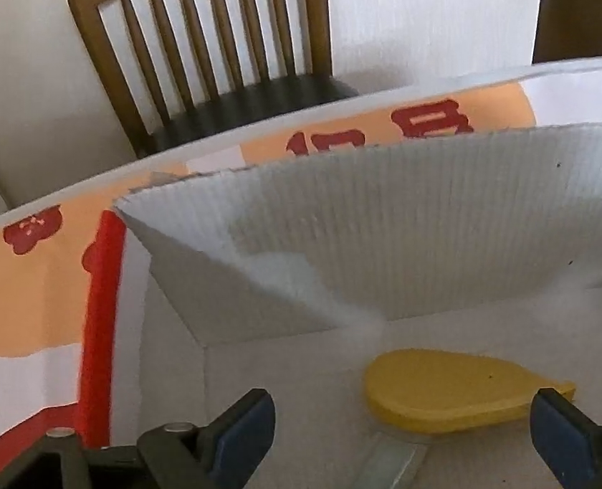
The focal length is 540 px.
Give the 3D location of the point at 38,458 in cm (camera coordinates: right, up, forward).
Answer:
(-5.1, -3.8, 8.7)

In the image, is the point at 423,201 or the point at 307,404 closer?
the point at 423,201

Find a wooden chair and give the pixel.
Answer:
(223,8)

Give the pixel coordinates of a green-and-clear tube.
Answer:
(374, 488)

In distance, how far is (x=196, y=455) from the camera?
103 millimetres

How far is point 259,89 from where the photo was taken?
1.053m

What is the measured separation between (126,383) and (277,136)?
0.836 feet

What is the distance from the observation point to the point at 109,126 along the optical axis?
3.398ft

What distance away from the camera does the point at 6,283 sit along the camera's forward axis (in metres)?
0.329

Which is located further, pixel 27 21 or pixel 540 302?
pixel 27 21

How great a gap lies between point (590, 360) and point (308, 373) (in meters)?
0.134

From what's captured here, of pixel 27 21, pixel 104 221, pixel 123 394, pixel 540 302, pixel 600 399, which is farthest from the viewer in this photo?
pixel 27 21

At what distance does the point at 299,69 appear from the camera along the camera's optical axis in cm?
105.1

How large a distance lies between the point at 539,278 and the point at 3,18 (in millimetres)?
972

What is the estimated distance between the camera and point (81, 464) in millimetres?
84

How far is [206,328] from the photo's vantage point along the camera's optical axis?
24.1cm

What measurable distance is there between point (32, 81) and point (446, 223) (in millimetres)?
969

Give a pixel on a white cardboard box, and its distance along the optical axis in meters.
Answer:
(481,194), 0.187 meters

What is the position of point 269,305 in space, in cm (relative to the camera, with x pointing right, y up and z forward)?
(-1.4, -2.6, 23.2)

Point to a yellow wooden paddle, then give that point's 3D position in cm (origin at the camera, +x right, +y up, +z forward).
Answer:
(460, 391), at (6.1, -5.8, 19.7)

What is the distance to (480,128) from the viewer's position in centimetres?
35.0
